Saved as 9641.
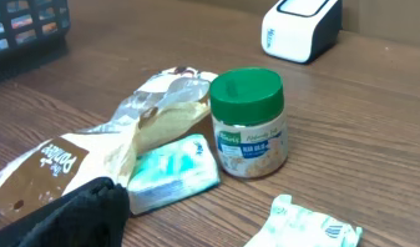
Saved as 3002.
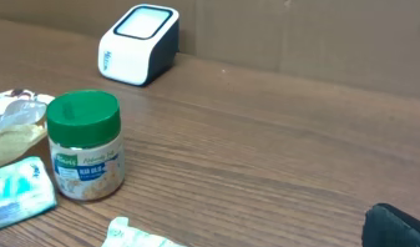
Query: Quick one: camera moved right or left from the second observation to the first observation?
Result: Left
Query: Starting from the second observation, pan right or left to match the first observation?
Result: Left
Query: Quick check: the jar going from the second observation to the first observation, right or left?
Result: Right
